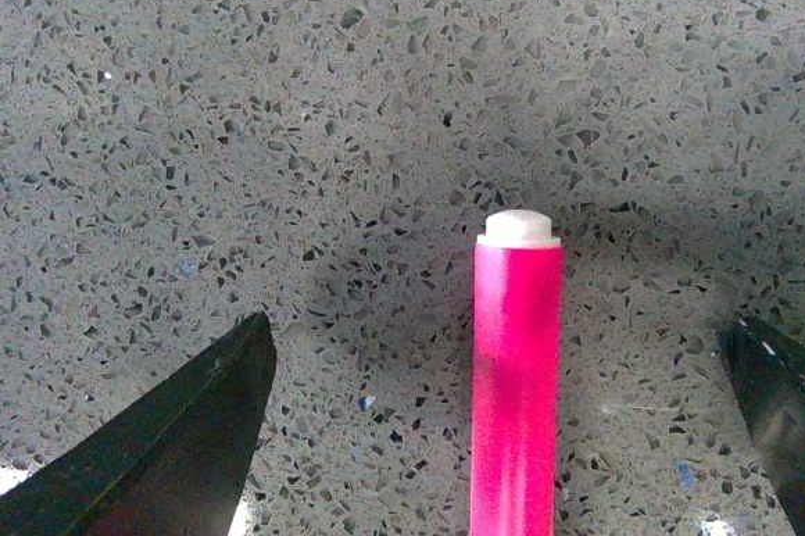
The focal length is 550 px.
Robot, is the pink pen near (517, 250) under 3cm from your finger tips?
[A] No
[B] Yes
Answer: [B] Yes
